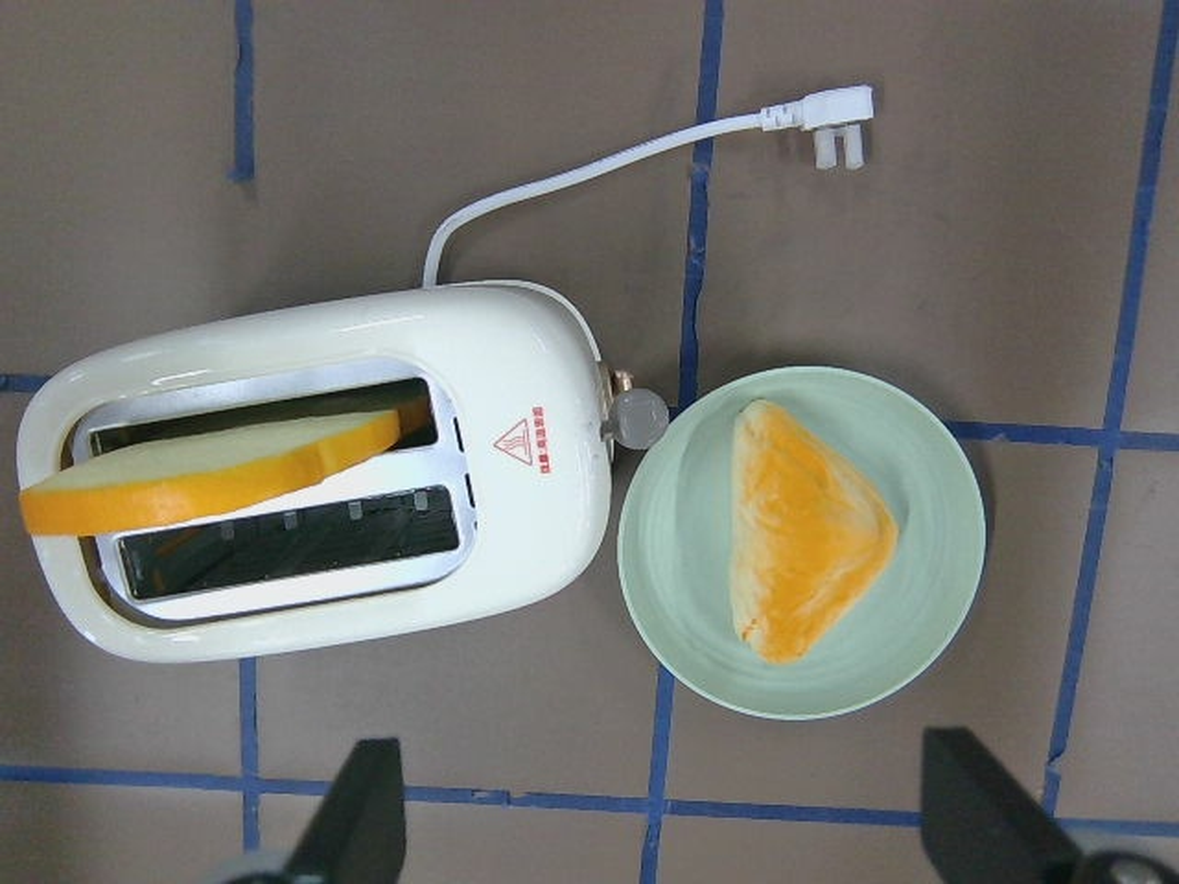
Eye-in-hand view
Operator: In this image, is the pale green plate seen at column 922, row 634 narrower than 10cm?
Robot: no
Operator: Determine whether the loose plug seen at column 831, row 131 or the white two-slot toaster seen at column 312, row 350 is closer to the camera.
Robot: the white two-slot toaster
